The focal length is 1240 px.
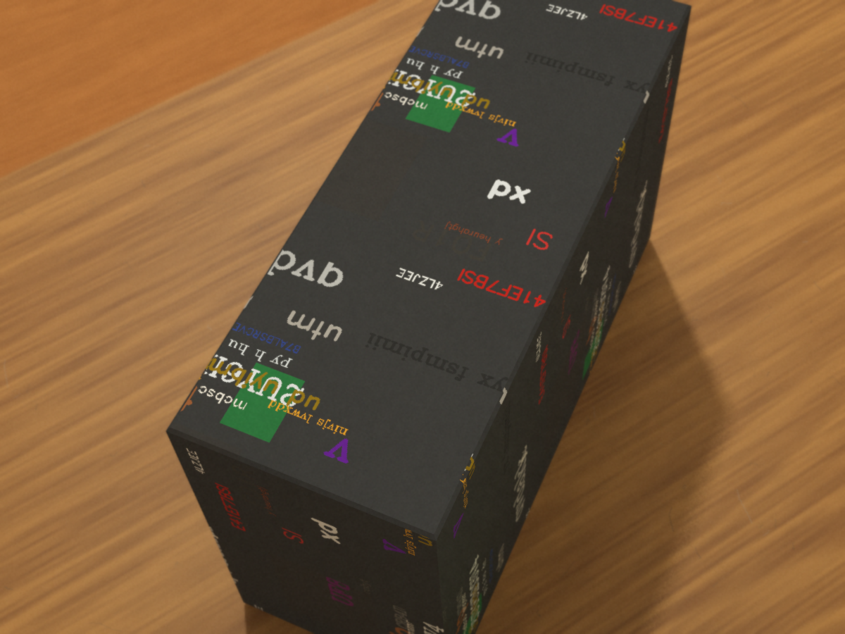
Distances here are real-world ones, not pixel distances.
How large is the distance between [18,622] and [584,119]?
0.200 meters

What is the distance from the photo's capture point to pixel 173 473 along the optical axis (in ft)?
1.166

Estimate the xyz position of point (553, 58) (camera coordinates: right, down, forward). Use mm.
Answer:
(32, -64, 304)

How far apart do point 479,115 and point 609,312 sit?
0.300 feet

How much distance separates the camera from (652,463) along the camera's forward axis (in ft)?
1.150

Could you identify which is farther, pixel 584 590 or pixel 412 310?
pixel 584 590

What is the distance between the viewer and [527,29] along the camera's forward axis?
12.21 inches

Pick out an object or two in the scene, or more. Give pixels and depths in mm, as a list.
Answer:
- box [436, 317]: 263 mm

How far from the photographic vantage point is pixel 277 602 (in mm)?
318

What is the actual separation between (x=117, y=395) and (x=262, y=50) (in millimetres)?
1061

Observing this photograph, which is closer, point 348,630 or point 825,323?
point 348,630

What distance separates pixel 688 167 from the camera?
1.345 ft

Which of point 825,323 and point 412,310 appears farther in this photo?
point 825,323

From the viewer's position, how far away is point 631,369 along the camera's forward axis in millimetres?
368

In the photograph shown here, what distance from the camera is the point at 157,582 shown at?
337 mm

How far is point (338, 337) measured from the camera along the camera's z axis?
0.859 feet

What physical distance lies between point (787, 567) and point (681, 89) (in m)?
0.176

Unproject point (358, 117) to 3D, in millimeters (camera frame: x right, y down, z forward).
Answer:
(-22, -69, 429)
